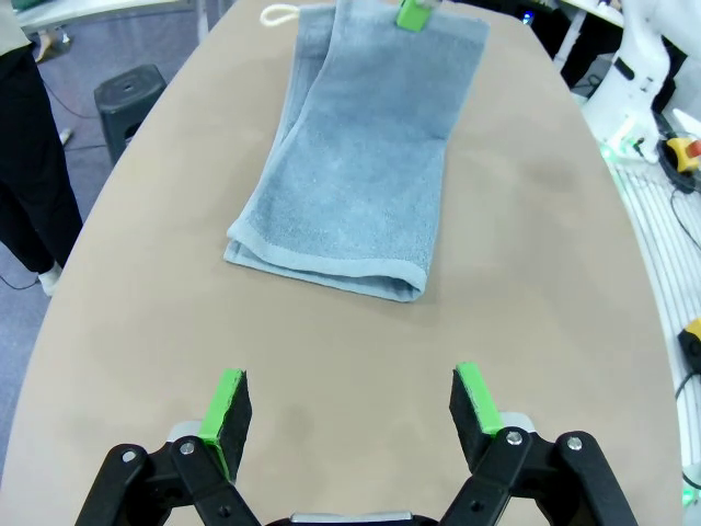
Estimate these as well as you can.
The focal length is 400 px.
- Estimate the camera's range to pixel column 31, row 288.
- 1.179 m.
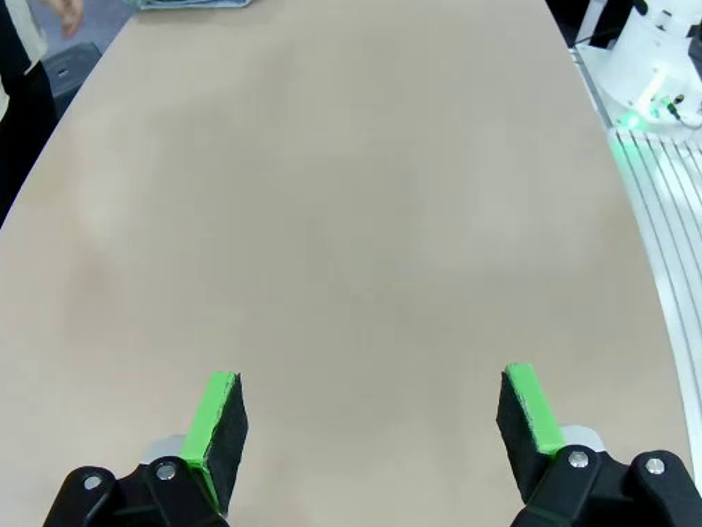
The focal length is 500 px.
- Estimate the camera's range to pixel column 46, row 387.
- 0.317 m.
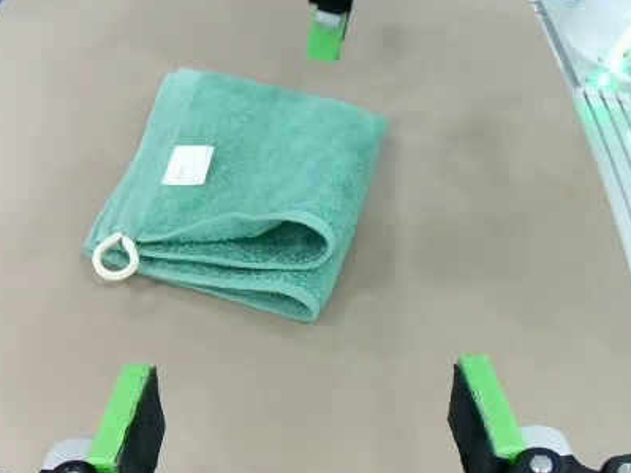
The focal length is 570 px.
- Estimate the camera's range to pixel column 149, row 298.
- 0.354 m.
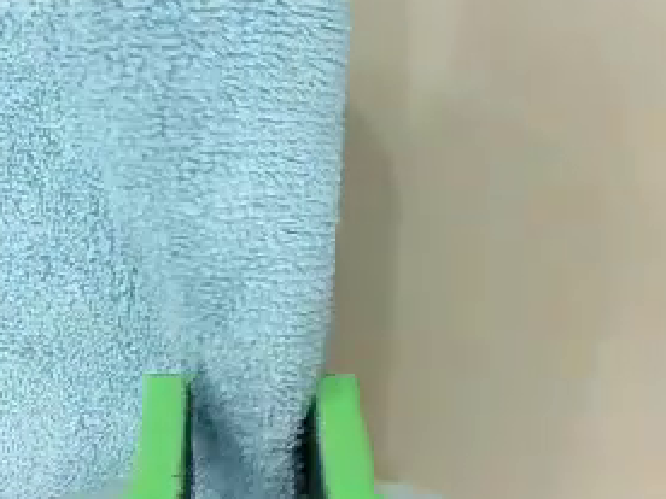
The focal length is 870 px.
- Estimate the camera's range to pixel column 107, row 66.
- 0.154 m.
